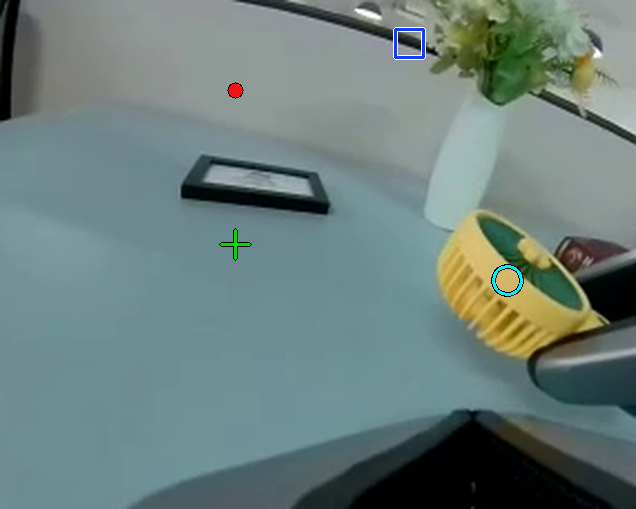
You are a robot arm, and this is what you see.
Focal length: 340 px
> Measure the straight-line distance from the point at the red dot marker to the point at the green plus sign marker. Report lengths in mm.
490
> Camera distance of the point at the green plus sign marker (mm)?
298
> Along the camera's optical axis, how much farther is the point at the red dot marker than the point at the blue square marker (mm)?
109
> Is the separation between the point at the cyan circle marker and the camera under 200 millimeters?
yep
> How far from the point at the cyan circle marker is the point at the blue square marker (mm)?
605
